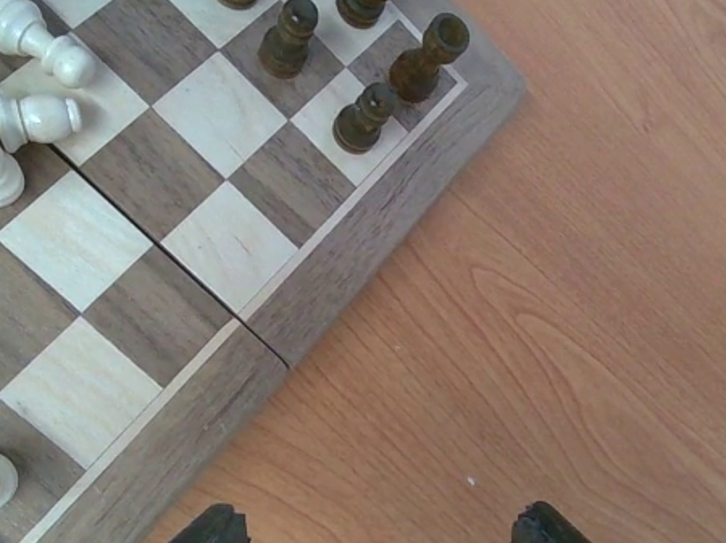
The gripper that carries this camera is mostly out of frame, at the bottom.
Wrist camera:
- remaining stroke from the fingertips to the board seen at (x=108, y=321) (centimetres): 9
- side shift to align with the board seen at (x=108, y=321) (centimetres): left 8
